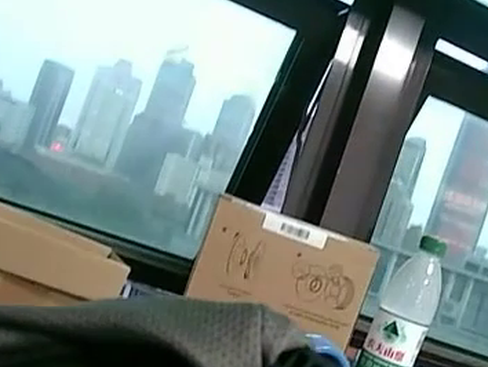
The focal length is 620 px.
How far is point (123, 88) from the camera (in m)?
0.86
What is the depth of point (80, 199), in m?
0.87
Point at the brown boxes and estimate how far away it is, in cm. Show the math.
Location: (277, 265)
Edge pixels: (202, 243), (363, 299)
Span in the image = √((363 - 202)² + (299 - 243)²) = 170 px
Physical span ≈ 18.6 cm
Distance from the camera = focal length × physical span / span in the image = 620 × 18.6 / 170 = 67.8 cm
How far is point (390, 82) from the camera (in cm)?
77.1
